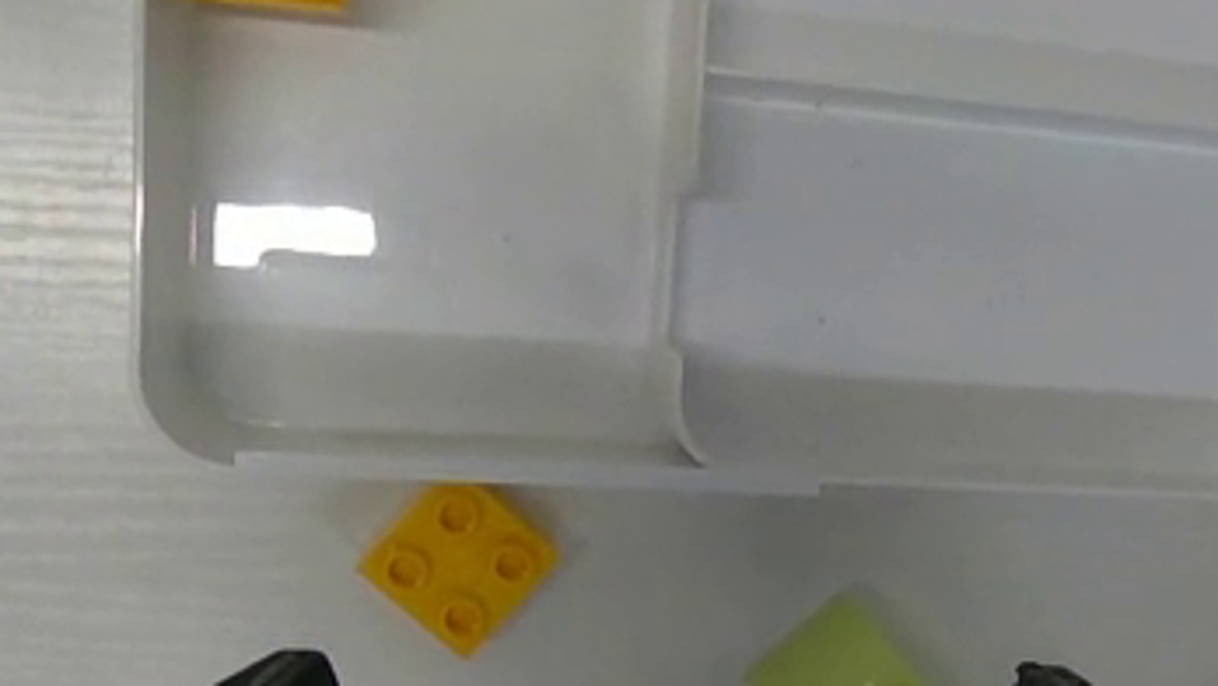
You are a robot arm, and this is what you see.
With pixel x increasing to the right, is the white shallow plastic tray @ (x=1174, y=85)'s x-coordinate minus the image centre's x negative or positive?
Positive
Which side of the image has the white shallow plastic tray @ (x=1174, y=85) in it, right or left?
Right
